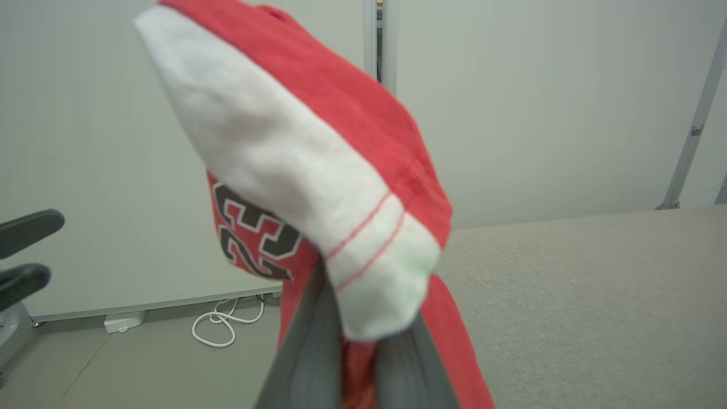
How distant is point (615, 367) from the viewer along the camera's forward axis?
23.4cm

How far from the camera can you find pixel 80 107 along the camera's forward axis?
0.559m

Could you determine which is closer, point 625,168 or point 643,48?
point 643,48

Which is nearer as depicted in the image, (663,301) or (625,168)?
(663,301)

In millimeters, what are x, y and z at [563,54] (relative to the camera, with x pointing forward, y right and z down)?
(693, 526, -388)

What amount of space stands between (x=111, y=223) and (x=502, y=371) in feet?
2.783

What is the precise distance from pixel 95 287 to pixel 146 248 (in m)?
0.191

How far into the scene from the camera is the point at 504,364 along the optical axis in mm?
254

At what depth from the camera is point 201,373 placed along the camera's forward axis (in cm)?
64.8

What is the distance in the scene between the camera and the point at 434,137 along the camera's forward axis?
0.728 meters

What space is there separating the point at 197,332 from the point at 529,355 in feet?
2.686

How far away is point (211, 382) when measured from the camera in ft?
2.055

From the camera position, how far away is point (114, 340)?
73.1 centimetres

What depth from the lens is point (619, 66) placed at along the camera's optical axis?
0.729 metres

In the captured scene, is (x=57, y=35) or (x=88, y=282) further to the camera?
(x=88, y=282)

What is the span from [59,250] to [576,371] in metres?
1.028

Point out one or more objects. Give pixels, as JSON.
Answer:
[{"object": "jersey", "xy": [318, 130]}]

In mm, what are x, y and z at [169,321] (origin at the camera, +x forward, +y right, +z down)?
(797, -557, 344)
